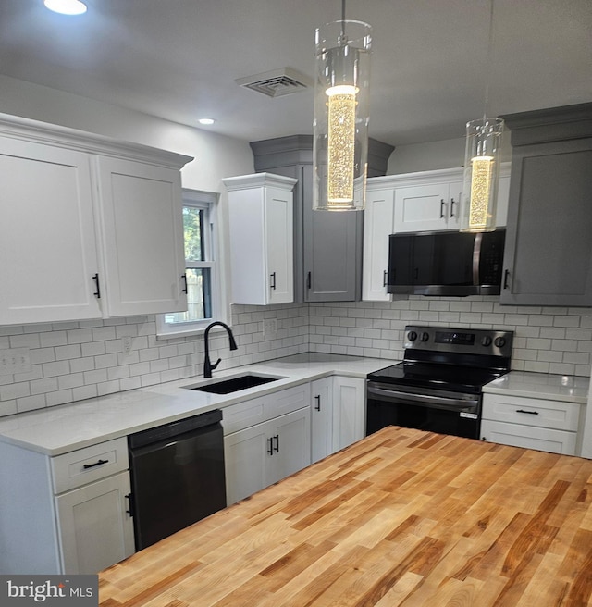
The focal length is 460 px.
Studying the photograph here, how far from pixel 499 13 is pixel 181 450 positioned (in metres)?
2.28

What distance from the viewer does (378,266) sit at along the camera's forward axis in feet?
11.4

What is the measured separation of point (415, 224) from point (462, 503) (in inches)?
89.2

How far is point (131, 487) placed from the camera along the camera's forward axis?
6.91ft

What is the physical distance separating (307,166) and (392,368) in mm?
1628

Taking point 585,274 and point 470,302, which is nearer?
point 585,274

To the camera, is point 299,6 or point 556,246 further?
point 556,246

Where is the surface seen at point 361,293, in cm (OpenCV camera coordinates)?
(51, -8, 357)

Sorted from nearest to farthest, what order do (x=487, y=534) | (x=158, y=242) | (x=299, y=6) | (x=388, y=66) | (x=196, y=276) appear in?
1. (x=487, y=534)
2. (x=299, y=6)
3. (x=388, y=66)
4. (x=158, y=242)
5. (x=196, y=276)

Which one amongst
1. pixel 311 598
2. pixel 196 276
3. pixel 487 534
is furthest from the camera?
pixel 196 276

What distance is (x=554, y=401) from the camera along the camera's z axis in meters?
2.60

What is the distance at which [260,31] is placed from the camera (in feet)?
5.81

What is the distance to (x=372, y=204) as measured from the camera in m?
3.45

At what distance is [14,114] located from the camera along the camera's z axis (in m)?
2.22

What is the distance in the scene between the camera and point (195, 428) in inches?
94.1

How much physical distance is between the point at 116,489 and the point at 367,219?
8.04ft

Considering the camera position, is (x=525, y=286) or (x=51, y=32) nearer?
(x=51, y=32)

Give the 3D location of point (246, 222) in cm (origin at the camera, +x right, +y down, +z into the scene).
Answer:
(-35, -58, 329)

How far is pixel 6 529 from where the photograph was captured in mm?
2086

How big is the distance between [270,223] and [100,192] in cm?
127

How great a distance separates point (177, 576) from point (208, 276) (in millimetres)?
2496

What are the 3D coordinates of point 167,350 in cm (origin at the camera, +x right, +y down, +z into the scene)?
(-84, 31, 301)

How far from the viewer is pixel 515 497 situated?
4.61 ft
